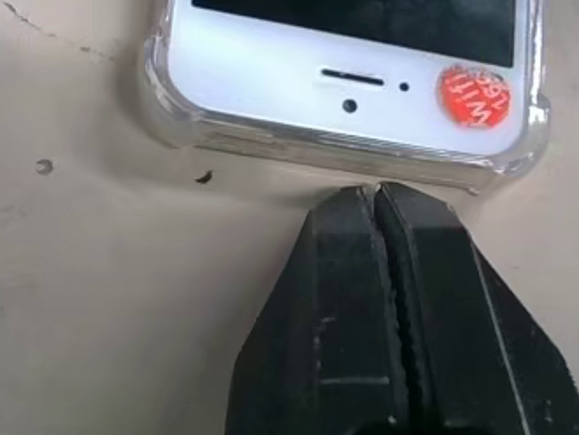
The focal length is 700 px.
The direct distance between the surface at 146,192 and the small round orange sticker seen at 469,95 works out to 5.0 cm.
Comparing the surface at 428,335 and the surface at 146,192, the smaller distance from the camera belongs to the surface at 428,335.
The estimated depth of the small round orange sticker seen at 469,95 from the camera is 10.2 cm.
Seen from the camera, the surface at 200,0 lies at a depth of 9.6 cm.
The scene depth at the surface at 97,14 is 10.3 cm.
